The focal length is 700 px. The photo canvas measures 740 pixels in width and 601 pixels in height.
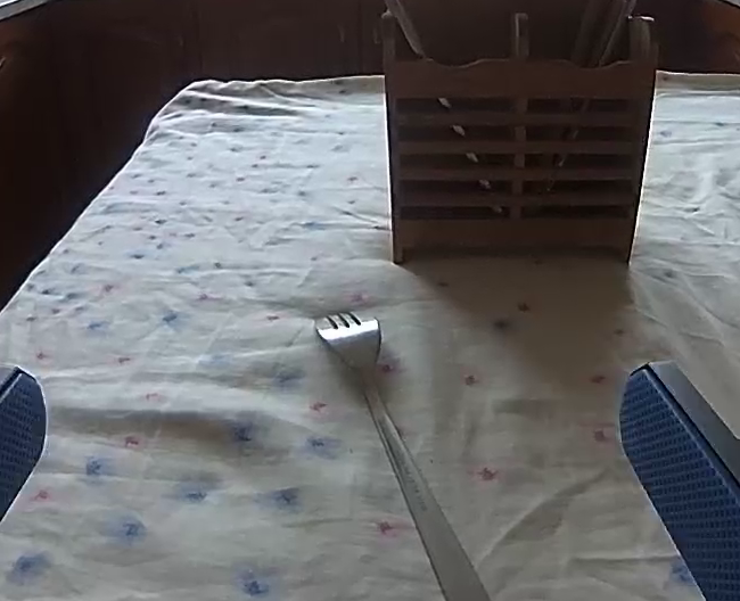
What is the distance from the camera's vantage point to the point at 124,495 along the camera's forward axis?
25.1cm

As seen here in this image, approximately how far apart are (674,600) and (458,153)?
9.83 inches

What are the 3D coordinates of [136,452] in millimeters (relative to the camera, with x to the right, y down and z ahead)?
(-93, 65, 272)

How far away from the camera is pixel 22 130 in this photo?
1336 millimetres

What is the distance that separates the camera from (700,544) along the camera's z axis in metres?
0.087

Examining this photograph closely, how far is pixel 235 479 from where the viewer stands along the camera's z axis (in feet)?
0.861

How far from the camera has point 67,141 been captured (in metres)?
1.547

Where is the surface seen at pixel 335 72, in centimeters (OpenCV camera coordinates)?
(-7.2, -48.2, 143.5)

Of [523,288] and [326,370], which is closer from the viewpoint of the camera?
[326,370]

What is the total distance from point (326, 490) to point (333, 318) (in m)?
0.113

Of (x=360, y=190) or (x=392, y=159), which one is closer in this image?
(x=392, y=159)

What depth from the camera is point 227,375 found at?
0.315 meters

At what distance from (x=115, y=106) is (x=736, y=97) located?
1.316 m

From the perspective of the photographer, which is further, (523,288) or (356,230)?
(356,230)

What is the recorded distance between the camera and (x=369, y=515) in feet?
0.809

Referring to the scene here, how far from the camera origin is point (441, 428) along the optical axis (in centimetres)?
28.5

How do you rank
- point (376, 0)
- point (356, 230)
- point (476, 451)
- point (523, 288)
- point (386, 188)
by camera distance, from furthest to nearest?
point (376, 0), point (386, 188), point (356, 230), point (523, 288), point (476, 451)

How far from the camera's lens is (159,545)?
232 millimetres

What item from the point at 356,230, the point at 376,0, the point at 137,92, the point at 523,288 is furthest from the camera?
the point at 137,92

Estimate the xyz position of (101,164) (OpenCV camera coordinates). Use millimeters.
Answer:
(-645, -313, 1583)

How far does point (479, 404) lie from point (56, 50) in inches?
58.93

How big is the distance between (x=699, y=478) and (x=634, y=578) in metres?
0.153

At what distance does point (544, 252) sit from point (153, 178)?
29.6 centimetres
